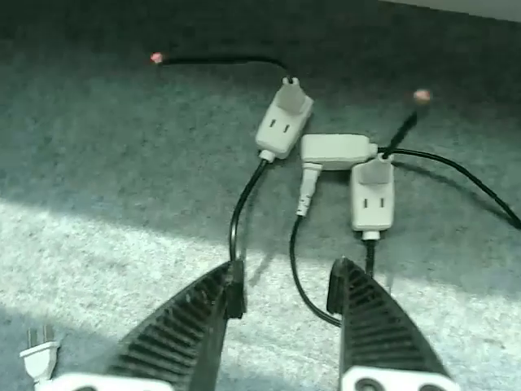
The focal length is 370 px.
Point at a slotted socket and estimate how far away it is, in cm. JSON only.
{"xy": [283, 122], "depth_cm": 28.2}
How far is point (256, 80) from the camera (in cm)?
30.6
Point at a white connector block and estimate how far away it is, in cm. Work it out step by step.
Location: (334, 151)
Edge pixels: (301, 151), (376, 151)
Size in the image = 376 - 301 = 75 px
True size: about 5.7 cm
Distance from the camera = focal length * true size / size in the image = 370 * 5.7 / 75 = 28.1 cm
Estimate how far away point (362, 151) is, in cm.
26.4
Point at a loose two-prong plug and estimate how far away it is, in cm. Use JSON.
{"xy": [36, 358], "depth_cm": 27.3}
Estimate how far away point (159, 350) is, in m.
0.09
